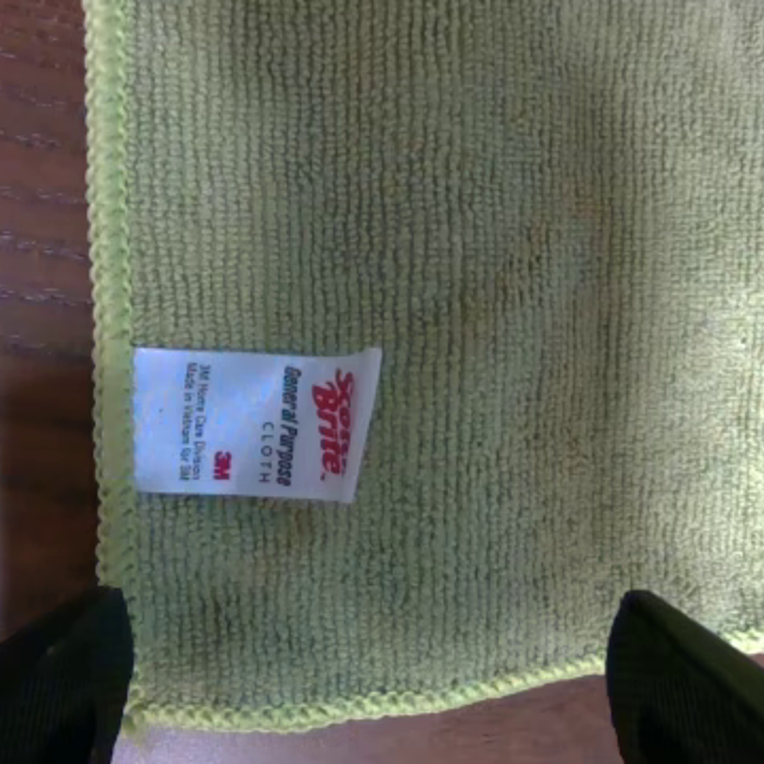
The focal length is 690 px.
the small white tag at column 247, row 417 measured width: 0.02 m
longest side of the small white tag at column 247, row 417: 0.03 m
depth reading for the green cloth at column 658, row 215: 0.12 m
